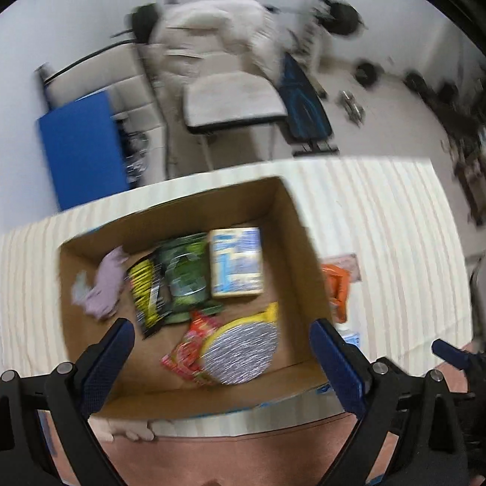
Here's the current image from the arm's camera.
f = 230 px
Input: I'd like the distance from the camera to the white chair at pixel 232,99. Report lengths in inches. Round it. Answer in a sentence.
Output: From the viewpoint of this photo, the white chair at pixel 232,99 is 33in away.
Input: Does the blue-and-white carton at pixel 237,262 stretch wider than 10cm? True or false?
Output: false
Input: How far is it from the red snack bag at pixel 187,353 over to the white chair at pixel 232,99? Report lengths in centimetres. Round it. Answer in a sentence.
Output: Measured in 3D, the distance from the red snack bag at pixel 187,353 to the white chair at pixel 232,99 is 97cm.
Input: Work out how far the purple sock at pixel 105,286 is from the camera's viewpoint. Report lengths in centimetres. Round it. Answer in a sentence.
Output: From the lens, the purple sock at pixel 105,286 is about 34cm away.
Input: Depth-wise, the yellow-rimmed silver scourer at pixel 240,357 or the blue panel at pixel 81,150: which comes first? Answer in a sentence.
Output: The nearer to the camera, of the yellow-rimmed silver scourer at pixel 240,357 and the blue panel at pixel 81,150, is the yellow-rimmed silver scourer.
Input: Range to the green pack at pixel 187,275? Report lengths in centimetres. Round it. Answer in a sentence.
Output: Relative to the camera, the green pack at pixel 187,275 sits at a depth of 33cm.
